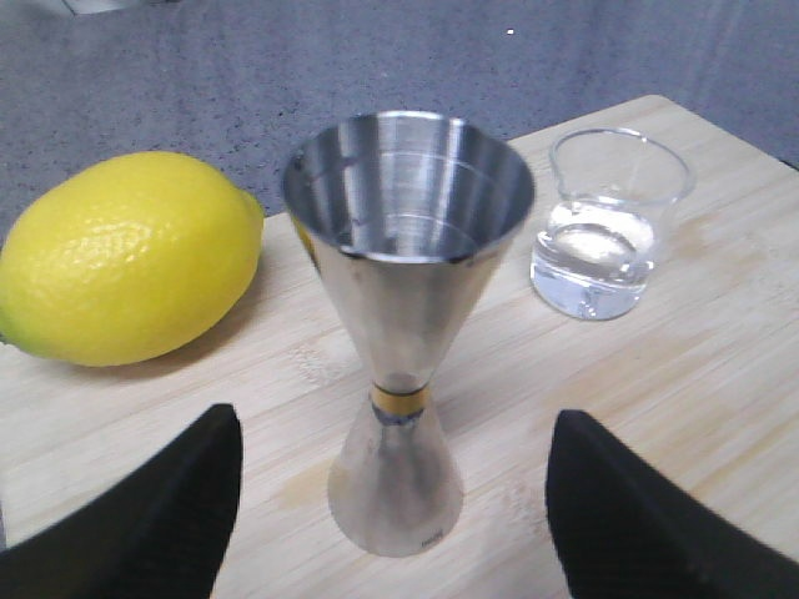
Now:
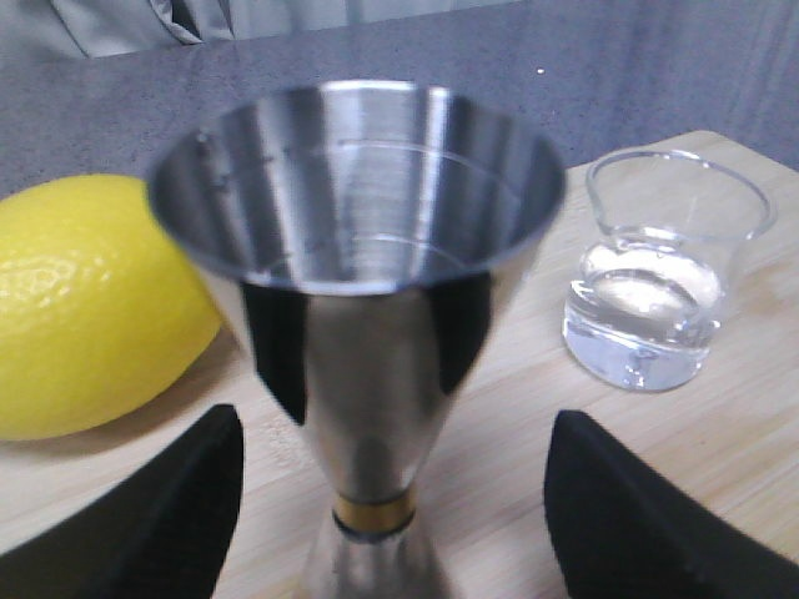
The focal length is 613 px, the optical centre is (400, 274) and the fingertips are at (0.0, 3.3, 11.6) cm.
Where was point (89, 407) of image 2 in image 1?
[162, 338]
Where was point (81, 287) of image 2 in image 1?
[157, 246]
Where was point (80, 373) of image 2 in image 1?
[158, 312]
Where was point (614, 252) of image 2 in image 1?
[571, 212]
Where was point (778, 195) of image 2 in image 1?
[711, 155]
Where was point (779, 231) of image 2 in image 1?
[709, 188]
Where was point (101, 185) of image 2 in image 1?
[161, 163]
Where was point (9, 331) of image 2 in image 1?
[104, 281]
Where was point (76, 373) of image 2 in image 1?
[155, 312]
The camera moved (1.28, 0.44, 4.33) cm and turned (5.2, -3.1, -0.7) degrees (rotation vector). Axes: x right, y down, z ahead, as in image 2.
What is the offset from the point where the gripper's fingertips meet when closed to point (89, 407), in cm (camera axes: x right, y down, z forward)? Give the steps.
Match in image 1: (162, 338)
Lens distortion: small
Corrected for the turn = (162, 338) rotated by (-5.2, 3.1, 0.7) degrees = (195, 390)
Disparity in x = 195 - 89 = 106 px
Pixels from centre = 195 - 400 = -205 px
Depth = (focal length * move right - pixels from centre * move ahead) / disparity = (613 * 1.28 - (-205) * 4.33) / 106 = (784.64 - (-887.65)) / 106 = 1672.29 / 106 = 15.8 cm
Right of the camera = (x - centre x) * depth / focal length = (89 - 400) * 15.8 / 613 = -8.0 cm
Down from the camera = (y - centre y) * depth / focal length = (407 - 274) * 15.8 / 613 = 3.4 cm
From the fingertips = (right, down, depth) - fingertips = (-8.0, 3.4, 15.8) - (0.0, 3.3, 11.6) = (-8.0, 0.1, 4.2) cm
Between the fingers? no
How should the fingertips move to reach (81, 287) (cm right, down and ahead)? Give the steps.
Match in image 1: (157, 246)
Lens distortion: small
Corrected for the turn = (157, 246) rotated by (-5.2, 3.1, 0.7) degrees = (195, 299)
Disparity in x = 195 - 81 = 114 px
Pixels from centre = 195 - 400 = -205 px
Depth = (focal length * move right - pixels from centre * move ahead) / disparity = (613 * 1.28 - (-205) * 4.33) / 114 = (784.64 - (-887.65)) / 114 = 1672.29 / 114 = 14.7 cm
Right of the camera = (x - centre x) * depth / focal length = (81 - 400) * 14.7 / 613 = -7.6 cm
Down from the camera = (y - centre y) * depth / focal length = (287 - 274) * 14.7 / 613 = 0.3 cm
From the fingertips = (right, down, depth) - fingertips = (-7.6, 0.3, 14.7) - (0.0, 3.3, 11.6) = (-7.6, -3.0, 3.1) cm
Between the fingers? no
